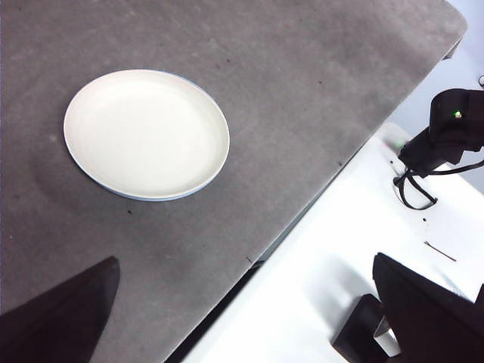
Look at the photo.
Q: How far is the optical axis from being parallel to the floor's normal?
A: 29°
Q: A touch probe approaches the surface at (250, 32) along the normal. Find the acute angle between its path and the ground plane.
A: 90°
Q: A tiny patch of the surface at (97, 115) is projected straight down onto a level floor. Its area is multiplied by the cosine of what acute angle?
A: 20°
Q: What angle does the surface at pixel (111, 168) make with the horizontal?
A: 4°
